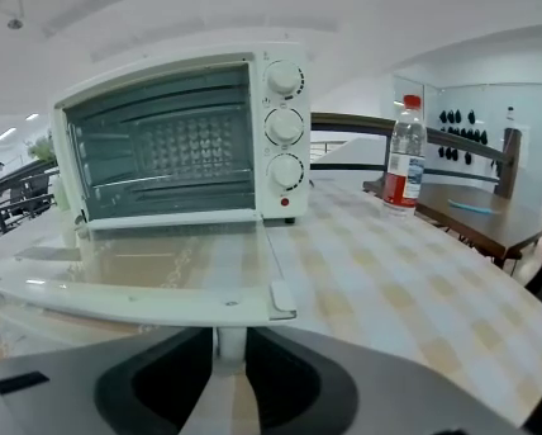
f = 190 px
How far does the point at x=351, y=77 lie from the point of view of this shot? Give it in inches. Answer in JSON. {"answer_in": 139.3}
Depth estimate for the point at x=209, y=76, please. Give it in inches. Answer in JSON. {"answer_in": 9.6}
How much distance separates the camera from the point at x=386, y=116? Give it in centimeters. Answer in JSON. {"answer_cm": 326.3}
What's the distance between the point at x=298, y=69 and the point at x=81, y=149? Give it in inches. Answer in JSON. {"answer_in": 15.2}
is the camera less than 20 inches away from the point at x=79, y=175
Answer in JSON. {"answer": true}
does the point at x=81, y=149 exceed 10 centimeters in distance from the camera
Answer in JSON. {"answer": true}
